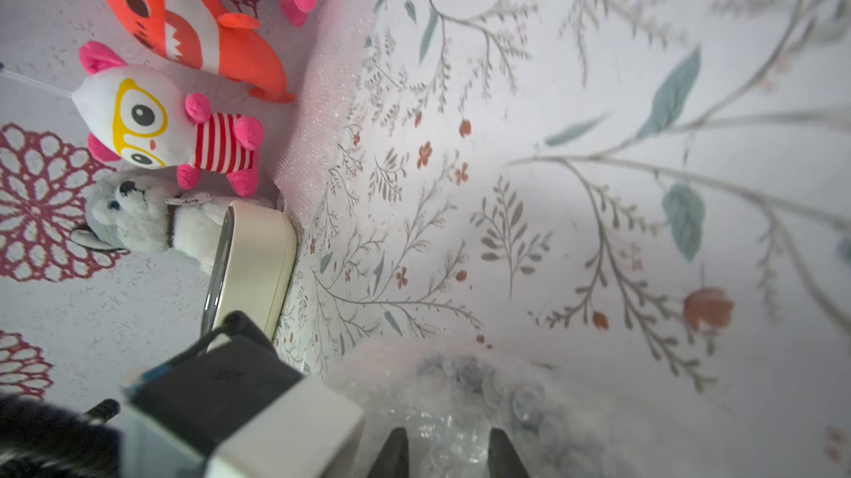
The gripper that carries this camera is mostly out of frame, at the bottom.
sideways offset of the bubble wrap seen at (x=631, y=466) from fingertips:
5.7 centimeters to the right
